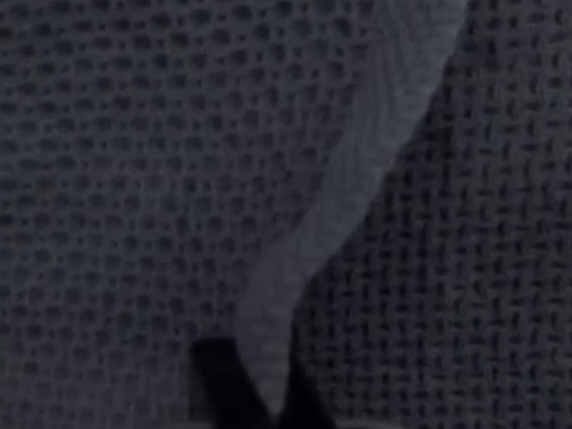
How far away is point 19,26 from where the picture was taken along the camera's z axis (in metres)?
0.202

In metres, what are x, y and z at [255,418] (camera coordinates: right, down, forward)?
(-0.004, 0.027, 0.132)

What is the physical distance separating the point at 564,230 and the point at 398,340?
4.0 cm

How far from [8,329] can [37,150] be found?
0.132ft

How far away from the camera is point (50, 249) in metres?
0.208

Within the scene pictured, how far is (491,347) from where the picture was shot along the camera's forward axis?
230mm

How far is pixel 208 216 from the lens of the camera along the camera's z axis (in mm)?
205

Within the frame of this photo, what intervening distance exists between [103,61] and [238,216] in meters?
0.041

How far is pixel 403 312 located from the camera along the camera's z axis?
229 millimetres

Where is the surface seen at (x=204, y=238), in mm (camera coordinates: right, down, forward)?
(-17, 5, 205)

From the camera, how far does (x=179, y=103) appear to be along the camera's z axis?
8.03 inches

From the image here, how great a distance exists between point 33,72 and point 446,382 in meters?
0.112

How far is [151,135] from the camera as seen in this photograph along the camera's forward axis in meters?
0.204

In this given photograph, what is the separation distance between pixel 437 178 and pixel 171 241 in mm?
57

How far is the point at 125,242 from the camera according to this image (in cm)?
20.8

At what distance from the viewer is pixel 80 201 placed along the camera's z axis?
0.679 ft

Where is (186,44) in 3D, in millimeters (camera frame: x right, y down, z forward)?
(-20, -33, 202)

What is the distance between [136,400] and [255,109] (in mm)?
66
